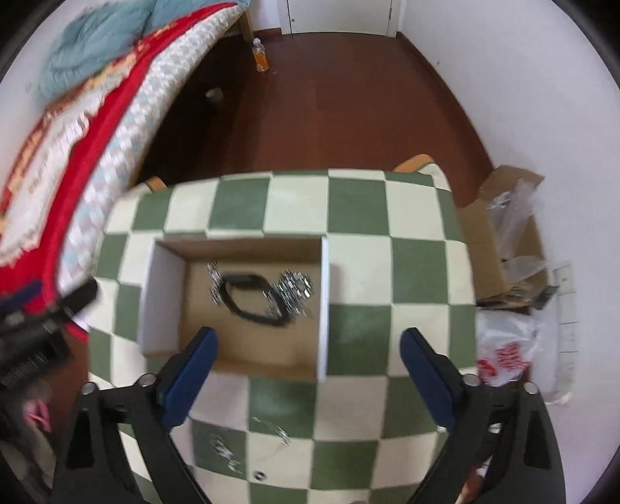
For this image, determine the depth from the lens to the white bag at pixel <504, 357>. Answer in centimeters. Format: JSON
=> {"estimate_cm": 44.1}
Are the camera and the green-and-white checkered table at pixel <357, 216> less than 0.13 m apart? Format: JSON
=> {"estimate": false}
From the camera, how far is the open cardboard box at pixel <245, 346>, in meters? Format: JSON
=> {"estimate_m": 0.246}
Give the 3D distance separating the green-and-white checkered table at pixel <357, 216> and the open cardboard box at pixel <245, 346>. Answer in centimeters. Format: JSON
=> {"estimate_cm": 19.7}
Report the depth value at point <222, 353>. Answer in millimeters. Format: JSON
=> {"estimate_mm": 244}
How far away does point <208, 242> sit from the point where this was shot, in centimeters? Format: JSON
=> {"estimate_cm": 21.7}
